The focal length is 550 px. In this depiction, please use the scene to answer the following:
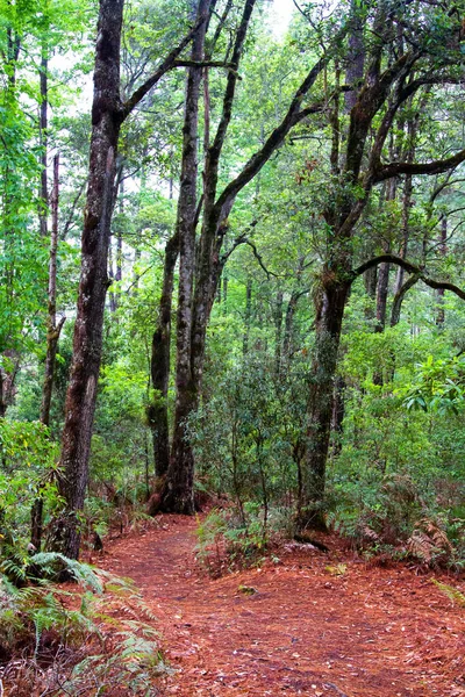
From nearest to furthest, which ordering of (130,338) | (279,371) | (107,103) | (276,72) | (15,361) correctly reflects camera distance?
(107,103) < (279,371) < (15,361) < (130,338) < (276,72)

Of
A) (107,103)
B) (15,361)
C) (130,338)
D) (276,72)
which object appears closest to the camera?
(107,103)

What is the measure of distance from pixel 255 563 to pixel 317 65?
8797mm

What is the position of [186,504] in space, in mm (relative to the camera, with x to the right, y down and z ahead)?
(-1051, 3580, 12609)

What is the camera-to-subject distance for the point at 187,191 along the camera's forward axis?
12.5 metres

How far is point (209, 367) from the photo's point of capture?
1625 cm

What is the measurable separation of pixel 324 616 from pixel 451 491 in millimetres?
5282

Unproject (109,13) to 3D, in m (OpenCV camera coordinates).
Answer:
(-1.51, -4.13, 6.78)

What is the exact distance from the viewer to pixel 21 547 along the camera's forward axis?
4.35 metres

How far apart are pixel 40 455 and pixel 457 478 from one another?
8.14 m

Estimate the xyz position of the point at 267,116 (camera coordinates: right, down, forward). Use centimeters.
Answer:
(131, -858, 2038)

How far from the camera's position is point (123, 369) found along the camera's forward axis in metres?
15.3

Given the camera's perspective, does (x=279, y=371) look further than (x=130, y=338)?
No

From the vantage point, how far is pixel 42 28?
1280 cm

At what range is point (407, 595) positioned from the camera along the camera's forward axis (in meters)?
6.51

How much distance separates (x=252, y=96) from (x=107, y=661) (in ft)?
65.9

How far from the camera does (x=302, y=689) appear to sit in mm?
3678

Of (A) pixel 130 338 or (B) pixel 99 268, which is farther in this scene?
(A) pixel 130 338

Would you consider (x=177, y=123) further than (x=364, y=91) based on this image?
Yes

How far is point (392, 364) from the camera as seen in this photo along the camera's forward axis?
471 inches

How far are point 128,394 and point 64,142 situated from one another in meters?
12.5

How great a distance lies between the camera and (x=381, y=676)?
13.6ft

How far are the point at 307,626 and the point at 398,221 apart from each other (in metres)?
8.00
